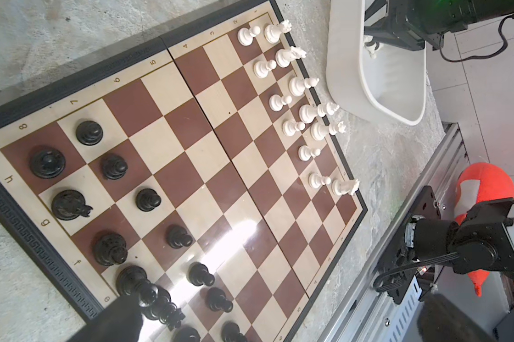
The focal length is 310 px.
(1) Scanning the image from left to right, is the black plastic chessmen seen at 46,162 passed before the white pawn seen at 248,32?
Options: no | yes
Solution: yes
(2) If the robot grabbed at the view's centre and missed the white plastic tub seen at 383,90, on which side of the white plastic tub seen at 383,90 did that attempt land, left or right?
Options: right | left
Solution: left
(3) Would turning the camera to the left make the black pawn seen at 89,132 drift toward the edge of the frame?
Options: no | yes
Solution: no
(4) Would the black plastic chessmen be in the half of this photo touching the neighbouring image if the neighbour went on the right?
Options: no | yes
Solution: no
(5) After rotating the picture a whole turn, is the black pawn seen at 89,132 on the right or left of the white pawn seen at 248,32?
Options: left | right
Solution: left
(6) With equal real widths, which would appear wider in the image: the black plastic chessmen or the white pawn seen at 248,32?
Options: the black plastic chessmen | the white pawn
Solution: the black plastic chessmen
